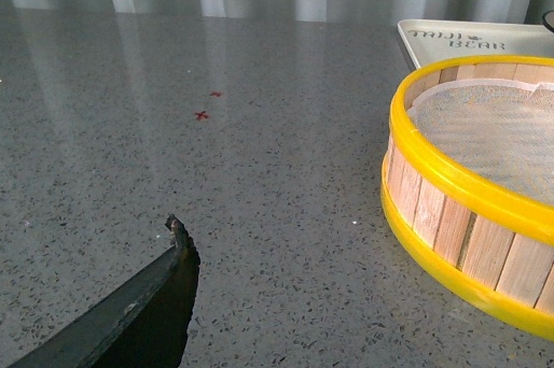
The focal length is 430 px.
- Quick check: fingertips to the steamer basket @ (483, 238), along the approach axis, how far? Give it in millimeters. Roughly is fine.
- around 75 millimeters
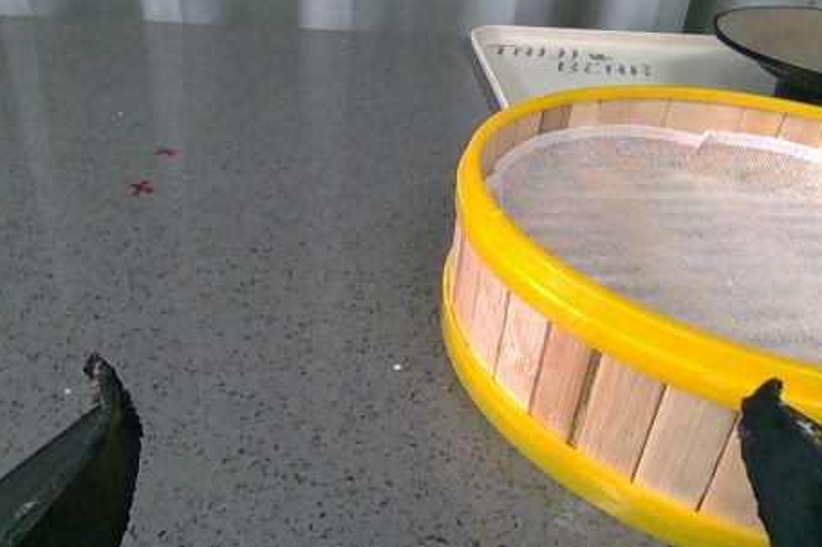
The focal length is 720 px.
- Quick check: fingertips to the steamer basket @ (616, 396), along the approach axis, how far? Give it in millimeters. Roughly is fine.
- around 73 millimeters
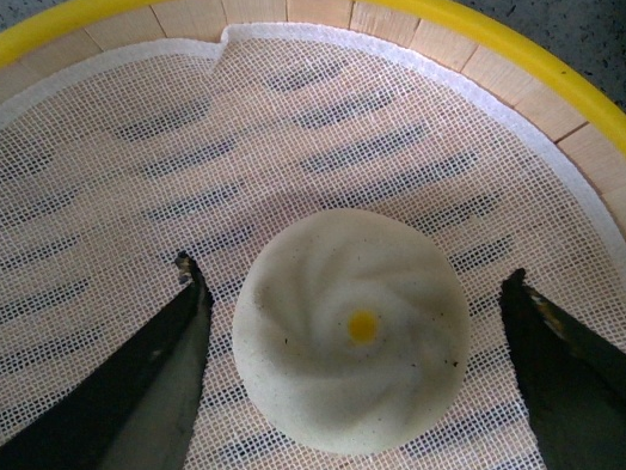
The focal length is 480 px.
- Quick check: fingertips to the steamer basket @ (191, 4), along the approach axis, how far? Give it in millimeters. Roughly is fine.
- around 52 millimeters
